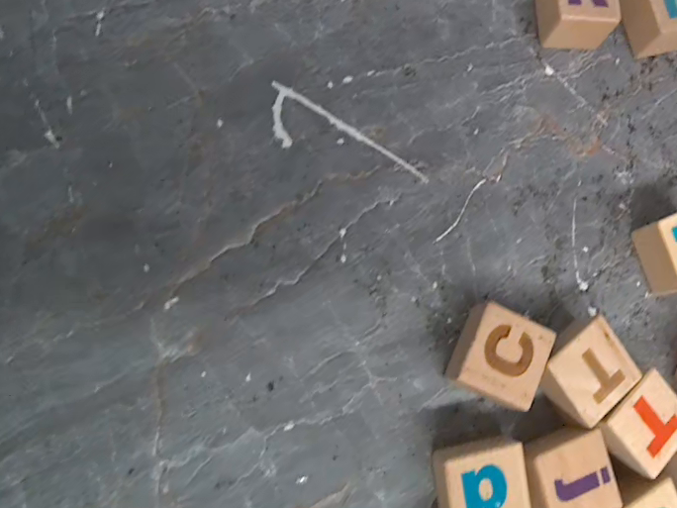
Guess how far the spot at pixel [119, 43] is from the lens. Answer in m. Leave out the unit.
0.288
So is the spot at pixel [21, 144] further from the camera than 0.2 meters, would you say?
Yes.
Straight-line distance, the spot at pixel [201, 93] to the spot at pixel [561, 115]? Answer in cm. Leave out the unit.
14.7
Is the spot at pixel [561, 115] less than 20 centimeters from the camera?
No.
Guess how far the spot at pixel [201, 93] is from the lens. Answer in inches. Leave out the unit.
11.3
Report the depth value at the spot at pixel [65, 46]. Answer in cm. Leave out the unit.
28.8
